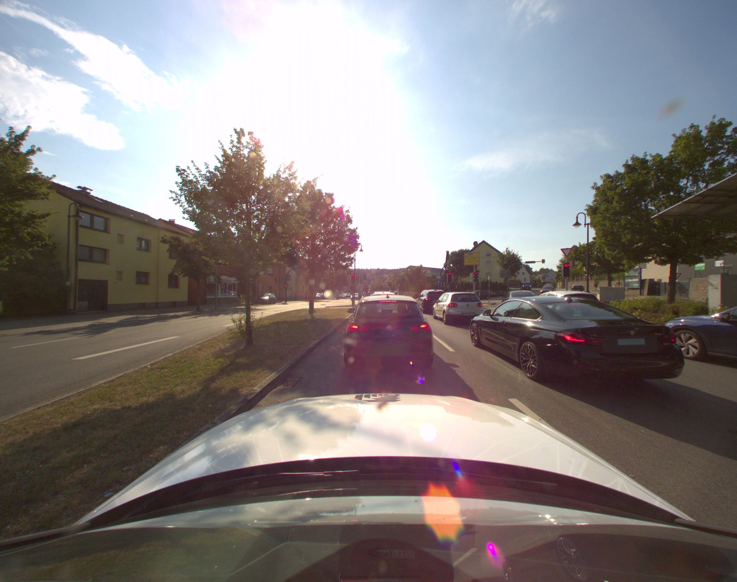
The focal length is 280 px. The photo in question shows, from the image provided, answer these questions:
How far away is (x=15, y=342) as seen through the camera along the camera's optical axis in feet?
29.3

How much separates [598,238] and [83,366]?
1949 cm

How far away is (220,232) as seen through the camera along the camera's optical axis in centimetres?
601

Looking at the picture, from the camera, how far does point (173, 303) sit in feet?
86.8

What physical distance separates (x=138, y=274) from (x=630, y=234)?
32410 millimetres

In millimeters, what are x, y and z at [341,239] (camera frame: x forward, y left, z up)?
(16572, 1968, 2926)

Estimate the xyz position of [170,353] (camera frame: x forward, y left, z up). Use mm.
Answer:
(6939, 5123, -1605)

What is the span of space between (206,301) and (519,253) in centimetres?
5720

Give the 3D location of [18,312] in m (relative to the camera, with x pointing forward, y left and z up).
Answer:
(15.16, 19.55, -1.24)

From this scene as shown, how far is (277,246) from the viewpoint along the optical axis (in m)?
6.66

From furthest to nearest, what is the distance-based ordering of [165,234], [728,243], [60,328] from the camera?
[165,234] > [60,328] > [728,243]

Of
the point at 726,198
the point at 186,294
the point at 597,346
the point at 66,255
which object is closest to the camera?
the point at 597,346

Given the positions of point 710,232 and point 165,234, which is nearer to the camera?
point 710,232

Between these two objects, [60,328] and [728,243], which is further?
[60,328]

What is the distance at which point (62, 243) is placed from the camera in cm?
1737

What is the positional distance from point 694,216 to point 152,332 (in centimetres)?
2118

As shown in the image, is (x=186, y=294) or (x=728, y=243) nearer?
(x=728, y=243)

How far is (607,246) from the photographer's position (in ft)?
44.3

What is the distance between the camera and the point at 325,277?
6475 centimetres

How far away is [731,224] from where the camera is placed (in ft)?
37.5

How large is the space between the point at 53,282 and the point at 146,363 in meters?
18.2

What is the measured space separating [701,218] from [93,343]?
71.0 feet

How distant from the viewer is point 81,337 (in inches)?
390
